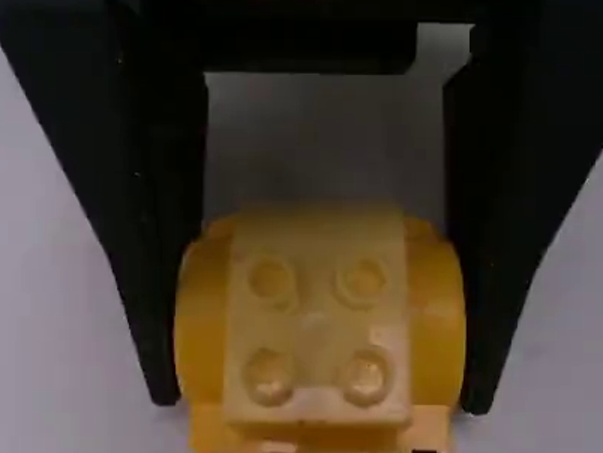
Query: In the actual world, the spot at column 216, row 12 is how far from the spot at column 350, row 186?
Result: 0.057m
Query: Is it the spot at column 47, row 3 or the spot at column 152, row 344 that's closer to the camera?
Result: the spot at column 47, row 3
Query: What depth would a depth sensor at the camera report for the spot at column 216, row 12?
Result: 0.122m
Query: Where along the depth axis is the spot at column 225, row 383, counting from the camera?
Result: 0.089m
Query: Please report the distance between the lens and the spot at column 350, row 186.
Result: 0.157m
